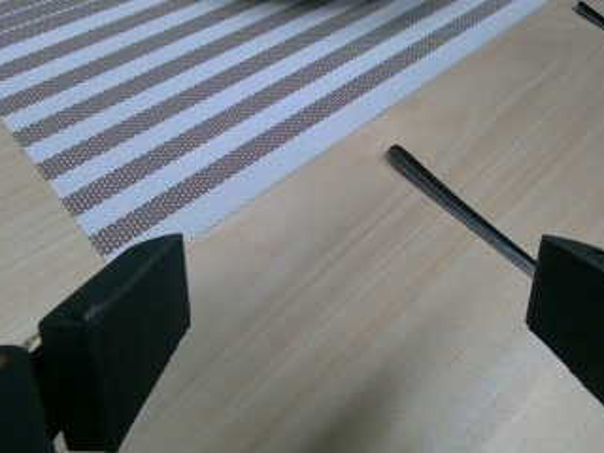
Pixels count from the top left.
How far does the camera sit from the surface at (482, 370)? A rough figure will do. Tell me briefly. I'd say 14 centimetres.
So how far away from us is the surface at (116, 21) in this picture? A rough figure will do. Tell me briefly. It's roughly 23 centimetres from the lens.
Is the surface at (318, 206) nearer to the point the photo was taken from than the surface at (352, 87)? yes
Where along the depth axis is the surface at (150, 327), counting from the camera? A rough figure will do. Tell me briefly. Somewhere near 8 centimetres.
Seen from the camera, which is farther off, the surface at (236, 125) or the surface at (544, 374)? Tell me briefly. The surface at (236, 125) is more distant.
